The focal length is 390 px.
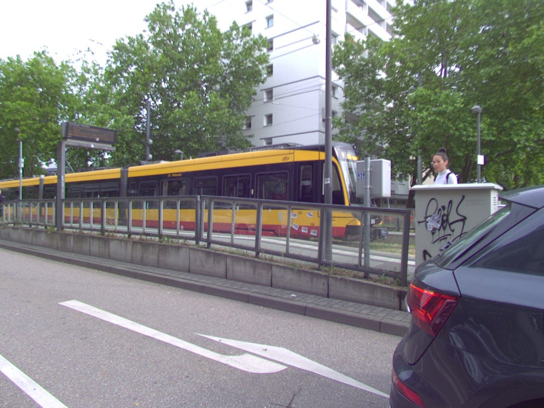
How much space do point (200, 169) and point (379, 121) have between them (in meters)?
22.0

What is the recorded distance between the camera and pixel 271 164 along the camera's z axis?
13567 millimetres

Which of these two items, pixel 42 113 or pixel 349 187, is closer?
pixel 349 187

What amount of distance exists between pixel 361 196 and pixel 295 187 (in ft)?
34.5

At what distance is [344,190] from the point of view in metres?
14.5

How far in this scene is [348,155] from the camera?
12.2 meters

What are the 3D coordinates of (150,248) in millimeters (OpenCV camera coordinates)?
(-2537, 907, 7959)

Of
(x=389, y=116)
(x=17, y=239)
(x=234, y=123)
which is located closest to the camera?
(x=17, y=239)

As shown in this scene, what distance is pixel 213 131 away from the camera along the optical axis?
35799mm

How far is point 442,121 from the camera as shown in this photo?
24574 millimetres

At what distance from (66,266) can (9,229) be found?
6.42 m

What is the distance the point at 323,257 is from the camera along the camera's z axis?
6384 mm

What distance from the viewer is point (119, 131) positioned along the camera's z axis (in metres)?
35.7

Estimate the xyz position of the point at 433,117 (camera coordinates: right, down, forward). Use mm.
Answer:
(10125, -5305, 24675)

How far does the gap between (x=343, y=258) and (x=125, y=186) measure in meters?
16.1

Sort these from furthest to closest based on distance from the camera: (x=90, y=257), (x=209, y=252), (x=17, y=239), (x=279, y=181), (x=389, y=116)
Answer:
(x=389, y=116)
(x=279, y=181)
(x=17, y=239)
(x=90, y=257)
(x=209, y=252)

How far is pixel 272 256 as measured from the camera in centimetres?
618

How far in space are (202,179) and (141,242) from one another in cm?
792

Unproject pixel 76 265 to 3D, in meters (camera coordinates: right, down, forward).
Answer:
(-4.66, 1.43, 9.01)

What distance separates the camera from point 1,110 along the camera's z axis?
128ft

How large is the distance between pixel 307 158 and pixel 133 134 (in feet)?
96.5

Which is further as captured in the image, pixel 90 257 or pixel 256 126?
pixel 256 126

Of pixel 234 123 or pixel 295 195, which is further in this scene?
pixel 234 123
